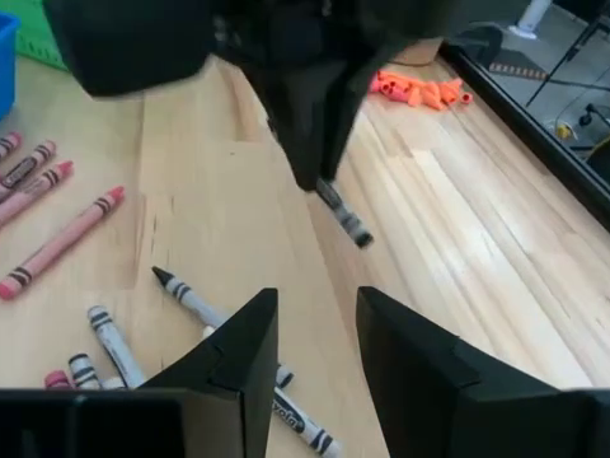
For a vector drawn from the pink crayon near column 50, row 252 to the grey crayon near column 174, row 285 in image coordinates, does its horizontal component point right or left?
Right
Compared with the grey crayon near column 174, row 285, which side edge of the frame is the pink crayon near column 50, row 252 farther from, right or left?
Right
